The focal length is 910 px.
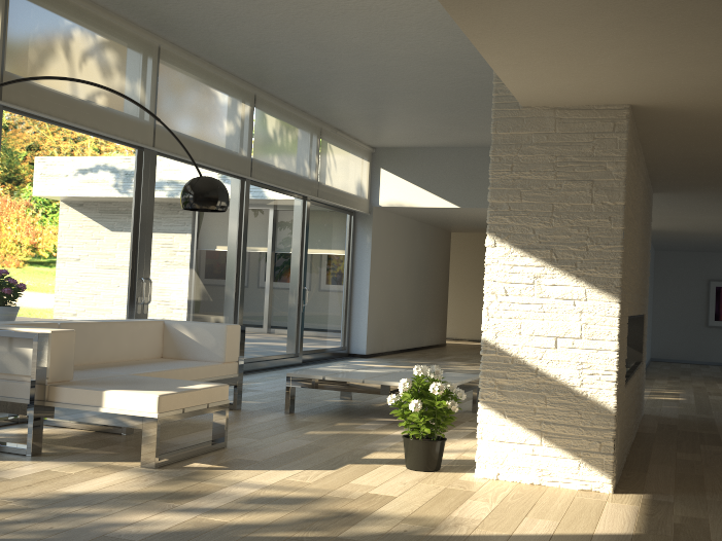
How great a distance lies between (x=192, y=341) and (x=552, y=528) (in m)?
3.63

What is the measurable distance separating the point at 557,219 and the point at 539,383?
85cm

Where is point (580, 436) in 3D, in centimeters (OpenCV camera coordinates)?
(111, 84, 464)

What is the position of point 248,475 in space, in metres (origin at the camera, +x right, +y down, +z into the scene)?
(-0.56, 1.02, 4.53)

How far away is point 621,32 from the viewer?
341 centimetres

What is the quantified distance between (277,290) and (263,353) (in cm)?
79

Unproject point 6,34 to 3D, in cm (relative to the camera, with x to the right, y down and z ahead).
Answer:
(-237, -158, 607)

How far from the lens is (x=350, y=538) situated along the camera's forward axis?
3.48 m

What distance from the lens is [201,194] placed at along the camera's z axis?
5138 millimetres

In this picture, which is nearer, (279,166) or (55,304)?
(55,304)

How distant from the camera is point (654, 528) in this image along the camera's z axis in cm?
391

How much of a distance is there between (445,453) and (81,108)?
375 cm

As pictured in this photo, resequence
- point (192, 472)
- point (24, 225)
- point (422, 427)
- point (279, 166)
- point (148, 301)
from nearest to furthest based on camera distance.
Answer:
point (192, 472) → point (422, 427) → point (24, 225) → point (148, 301) → point (279, 166)

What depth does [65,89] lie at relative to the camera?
6.67 m

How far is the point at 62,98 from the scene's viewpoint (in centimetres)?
664

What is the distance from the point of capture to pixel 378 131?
11860 mm

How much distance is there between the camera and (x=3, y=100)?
6.07 m

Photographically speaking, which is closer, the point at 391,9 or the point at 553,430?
the point at 553,430

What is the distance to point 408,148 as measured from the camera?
42.9ft

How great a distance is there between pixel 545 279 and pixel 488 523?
1410 mm

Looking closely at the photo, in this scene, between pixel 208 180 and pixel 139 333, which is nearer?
pixel 208 180

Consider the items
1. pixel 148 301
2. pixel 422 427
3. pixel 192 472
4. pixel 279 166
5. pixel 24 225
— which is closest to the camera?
pixel 192 472

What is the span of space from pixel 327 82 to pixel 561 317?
5.23 m
